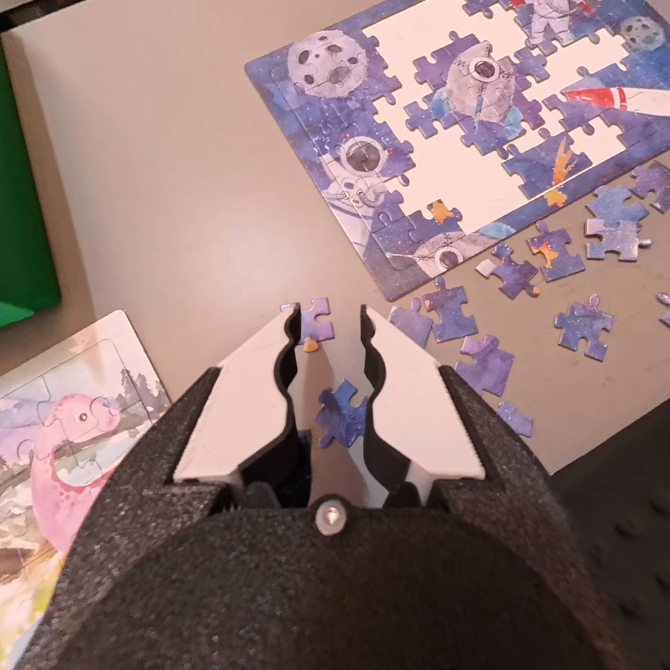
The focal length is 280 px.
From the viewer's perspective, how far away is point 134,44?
22.1 cm

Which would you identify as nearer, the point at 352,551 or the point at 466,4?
the point at 352,551

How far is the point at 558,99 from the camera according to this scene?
0.675ft

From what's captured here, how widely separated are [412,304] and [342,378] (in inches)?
2.58

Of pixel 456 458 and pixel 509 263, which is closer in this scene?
pixel 456 458

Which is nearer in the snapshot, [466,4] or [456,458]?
[456,458]

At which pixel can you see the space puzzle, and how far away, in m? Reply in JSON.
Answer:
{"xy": [326, 109], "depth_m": 0.208}

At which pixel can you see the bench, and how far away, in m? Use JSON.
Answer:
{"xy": [181, 181], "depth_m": 0.199}

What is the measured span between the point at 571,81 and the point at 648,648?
0.34 m

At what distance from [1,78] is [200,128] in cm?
15.1

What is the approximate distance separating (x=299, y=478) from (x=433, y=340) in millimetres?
116

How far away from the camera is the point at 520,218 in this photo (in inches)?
7.47

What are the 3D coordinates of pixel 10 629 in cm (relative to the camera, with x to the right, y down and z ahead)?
(-17.1, 15.5, 14.8)

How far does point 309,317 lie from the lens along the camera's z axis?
7.08 inches

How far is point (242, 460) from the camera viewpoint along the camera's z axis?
6.5 cm

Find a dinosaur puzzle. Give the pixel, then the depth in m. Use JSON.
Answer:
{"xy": [83, 417], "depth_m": 0.169}

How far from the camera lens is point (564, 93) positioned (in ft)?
0.68

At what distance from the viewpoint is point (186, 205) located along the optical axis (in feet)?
0.64

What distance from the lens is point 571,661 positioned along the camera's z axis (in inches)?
1.46

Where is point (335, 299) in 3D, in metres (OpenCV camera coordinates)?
(0.001, -0.023, 0.183)
